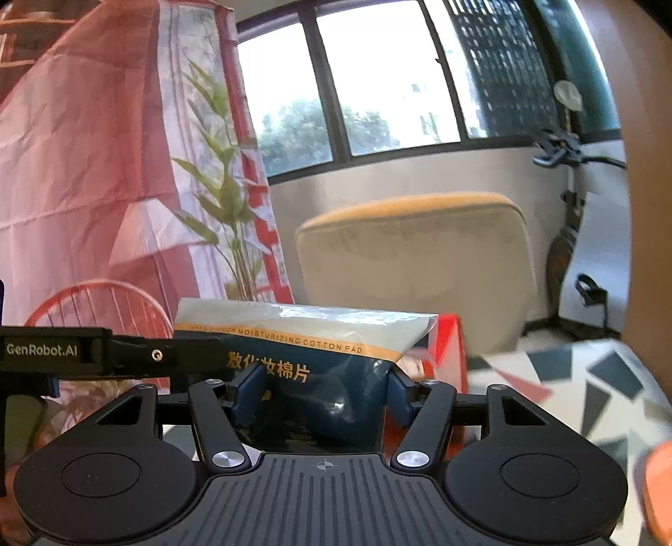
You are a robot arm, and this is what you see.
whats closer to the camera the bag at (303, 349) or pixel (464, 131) The bag at (303, 349).
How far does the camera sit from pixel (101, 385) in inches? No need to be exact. 19 inches.
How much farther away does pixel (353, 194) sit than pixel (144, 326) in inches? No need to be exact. 44 inches.
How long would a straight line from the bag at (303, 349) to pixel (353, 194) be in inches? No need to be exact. 67 inches.
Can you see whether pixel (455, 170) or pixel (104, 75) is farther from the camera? Pixel (455, 170).
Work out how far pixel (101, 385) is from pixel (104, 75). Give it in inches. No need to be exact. 27 inches.
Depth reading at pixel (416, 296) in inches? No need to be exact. 21 inches.
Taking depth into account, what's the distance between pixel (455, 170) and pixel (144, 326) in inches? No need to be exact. 65 inches.
